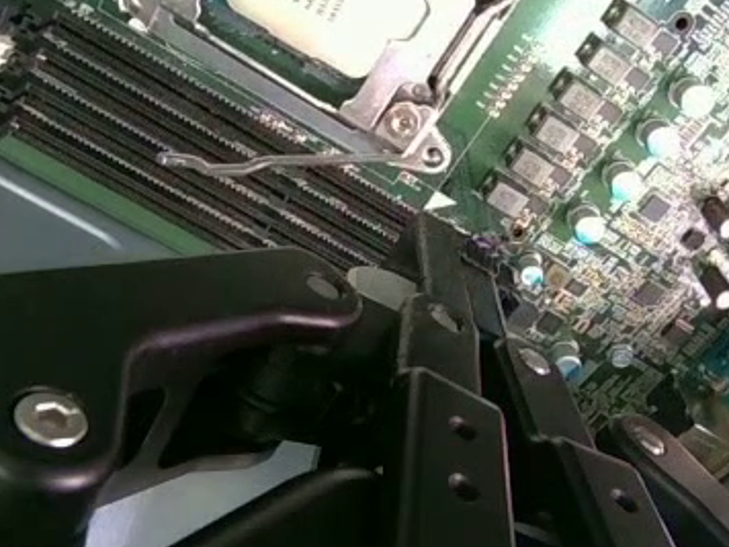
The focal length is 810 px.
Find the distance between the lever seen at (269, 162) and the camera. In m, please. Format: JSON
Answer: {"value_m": 0.217}
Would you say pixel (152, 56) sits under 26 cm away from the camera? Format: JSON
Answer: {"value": true}
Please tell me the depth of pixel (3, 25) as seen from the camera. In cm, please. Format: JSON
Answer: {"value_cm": 19.0}
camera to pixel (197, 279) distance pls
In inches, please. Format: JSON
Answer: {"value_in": 3.9}
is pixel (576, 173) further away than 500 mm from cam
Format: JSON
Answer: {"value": false}
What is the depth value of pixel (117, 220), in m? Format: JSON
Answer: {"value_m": 0.228}
